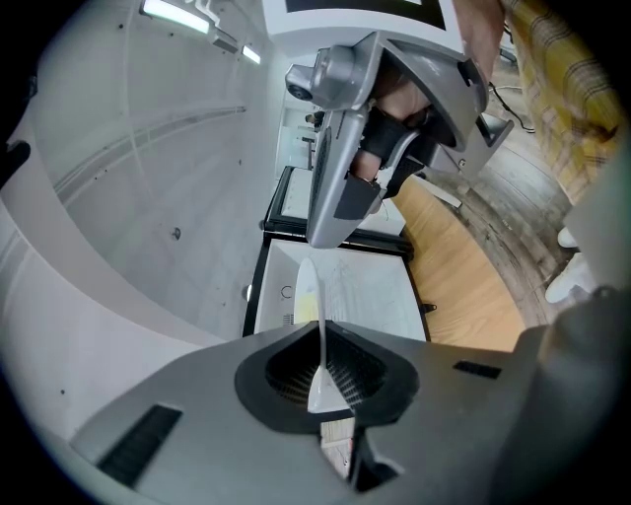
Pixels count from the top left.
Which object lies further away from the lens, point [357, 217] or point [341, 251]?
Point [341, 251].

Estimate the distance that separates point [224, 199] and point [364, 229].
435.9 centimetres.

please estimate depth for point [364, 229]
41.2 centimetres.

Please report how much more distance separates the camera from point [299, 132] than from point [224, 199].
74.9 centimetres.

